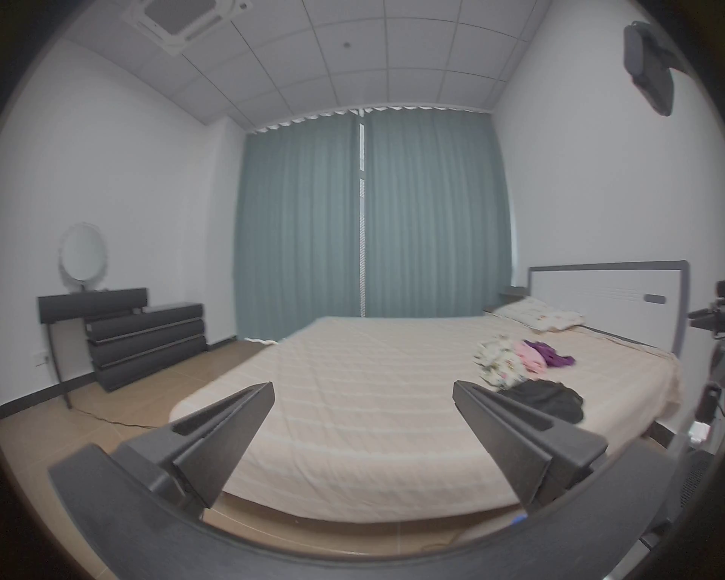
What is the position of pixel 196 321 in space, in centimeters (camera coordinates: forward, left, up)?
(166.6, 172.1, -32.6)

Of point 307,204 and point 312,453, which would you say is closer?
point 312,453

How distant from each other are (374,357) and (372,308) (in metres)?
1.201

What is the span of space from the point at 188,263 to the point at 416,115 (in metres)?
3.168

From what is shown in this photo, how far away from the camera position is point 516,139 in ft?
4.594

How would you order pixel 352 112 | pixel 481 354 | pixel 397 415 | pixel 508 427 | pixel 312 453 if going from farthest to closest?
pixel 352 112
pixel 481 354
pixel 397 415
pixel 312 453
pixel 508 427

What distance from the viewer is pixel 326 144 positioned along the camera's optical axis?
78.35 inches

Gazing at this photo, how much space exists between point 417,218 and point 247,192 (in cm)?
211.5

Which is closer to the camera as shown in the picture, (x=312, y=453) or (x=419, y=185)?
(x=312, y=453)

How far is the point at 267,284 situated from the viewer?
7.172 feet

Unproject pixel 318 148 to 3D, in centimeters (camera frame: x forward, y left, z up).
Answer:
(200.3, 50.4, 169.5)

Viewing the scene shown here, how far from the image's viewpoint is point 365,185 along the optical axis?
197.3 centimetres

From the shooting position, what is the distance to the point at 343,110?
190.4cm

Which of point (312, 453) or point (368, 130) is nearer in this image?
point (312, 453)

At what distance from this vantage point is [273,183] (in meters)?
2.088

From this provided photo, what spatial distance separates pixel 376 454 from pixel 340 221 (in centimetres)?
202.5

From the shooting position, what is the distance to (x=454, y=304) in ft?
6.409

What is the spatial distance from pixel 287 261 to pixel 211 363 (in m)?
1.330

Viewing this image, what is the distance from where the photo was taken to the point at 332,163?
6.551ft

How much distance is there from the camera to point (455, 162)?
72.13 inches

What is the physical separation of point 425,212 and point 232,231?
2301 mm

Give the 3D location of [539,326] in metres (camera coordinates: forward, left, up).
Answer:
(0.969, -1.138, -0.235)

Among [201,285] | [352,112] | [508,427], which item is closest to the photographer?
[508,427]
